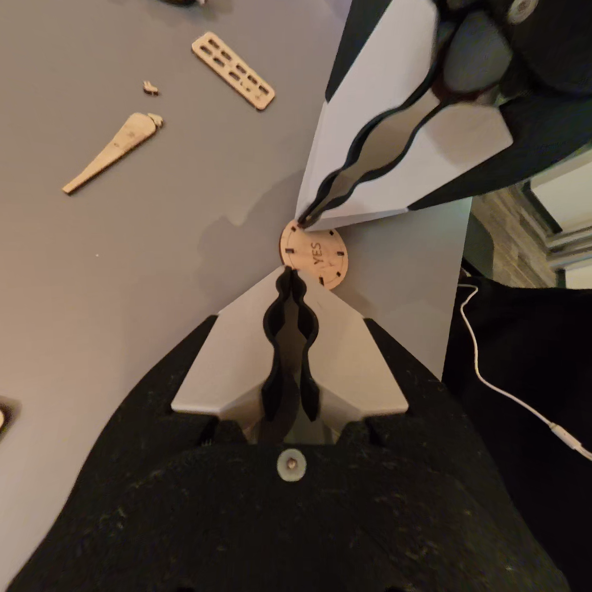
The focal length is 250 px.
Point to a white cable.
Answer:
(501, 392)

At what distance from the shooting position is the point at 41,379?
9.4 centimetres

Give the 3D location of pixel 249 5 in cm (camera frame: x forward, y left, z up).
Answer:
(19.2, 3.6, 22.4)

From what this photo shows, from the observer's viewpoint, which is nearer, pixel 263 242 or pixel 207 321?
pixel 207 321

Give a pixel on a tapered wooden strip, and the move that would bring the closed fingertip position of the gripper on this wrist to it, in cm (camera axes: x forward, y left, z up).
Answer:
(115, 150), offset (-3.2, 8.8, 5.6)

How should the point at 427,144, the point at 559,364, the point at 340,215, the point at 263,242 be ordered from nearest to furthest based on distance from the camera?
the point at 427,144 → the point at 340,215 → the point at 263,242 → the point at 559,364

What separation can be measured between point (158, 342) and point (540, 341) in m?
0.271

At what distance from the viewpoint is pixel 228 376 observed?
0.239 ft

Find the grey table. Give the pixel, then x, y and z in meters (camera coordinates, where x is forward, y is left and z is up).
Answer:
(160, 288), at (0.120, 0.066, 0.004)

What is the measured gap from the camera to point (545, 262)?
2291 millimetres

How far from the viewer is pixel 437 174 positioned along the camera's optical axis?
0.335ft

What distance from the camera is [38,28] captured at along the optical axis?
0.120 m

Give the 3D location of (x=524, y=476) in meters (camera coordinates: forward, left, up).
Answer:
(0.165, -0.152, -0.120)

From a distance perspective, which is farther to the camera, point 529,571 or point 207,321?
point 207,321

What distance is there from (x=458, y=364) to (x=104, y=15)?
34.2 centimetres

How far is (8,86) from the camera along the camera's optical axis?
10.9 cm

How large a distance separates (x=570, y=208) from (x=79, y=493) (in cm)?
349.5

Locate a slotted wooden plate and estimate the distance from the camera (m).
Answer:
(233, 70), 0.167 m

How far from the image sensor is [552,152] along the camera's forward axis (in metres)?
0.084

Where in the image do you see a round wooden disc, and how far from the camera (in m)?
[315, 256], 0.166 m

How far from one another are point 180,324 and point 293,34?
255 millimetres

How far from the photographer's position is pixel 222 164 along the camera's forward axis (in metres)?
0.151
